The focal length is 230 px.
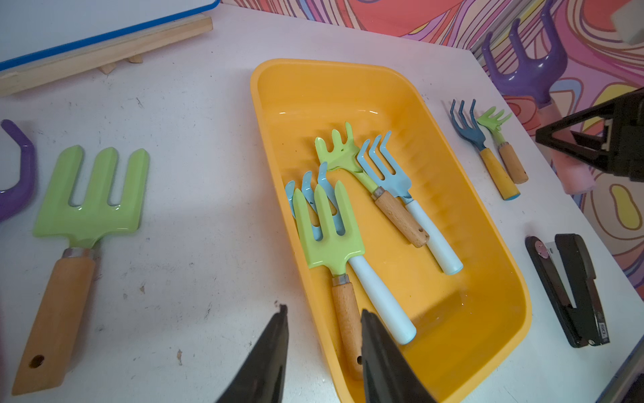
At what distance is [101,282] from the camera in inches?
7.43

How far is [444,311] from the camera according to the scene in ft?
0.92

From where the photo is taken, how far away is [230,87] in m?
0.32

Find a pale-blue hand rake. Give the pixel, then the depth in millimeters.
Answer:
[380,303], 242 millimeters

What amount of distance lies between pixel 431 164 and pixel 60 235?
0.41 m

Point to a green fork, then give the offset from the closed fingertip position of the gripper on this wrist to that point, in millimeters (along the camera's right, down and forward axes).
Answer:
(327, 244), offset (6, -2, 154)

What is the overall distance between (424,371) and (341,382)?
106 mm

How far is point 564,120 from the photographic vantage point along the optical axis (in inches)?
9.74

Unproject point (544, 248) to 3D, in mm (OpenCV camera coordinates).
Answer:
(387, 82, 391)

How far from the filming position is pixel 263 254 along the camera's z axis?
0.790ft

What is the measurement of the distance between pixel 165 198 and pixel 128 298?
0.290ft

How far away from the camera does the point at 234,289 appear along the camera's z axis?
219mm

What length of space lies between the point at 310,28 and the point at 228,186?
0.37 metres

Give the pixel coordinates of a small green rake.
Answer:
[336, 150]

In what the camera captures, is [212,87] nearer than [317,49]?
Yes

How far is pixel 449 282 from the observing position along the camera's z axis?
0.30 metres

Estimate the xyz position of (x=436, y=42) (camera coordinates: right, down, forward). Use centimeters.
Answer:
(32.2, -41.1, 63.4)

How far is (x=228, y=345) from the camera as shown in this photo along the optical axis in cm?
20.1

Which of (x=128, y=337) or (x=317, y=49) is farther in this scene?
(x=317, y=49)

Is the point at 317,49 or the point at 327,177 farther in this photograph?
the point at 317,49
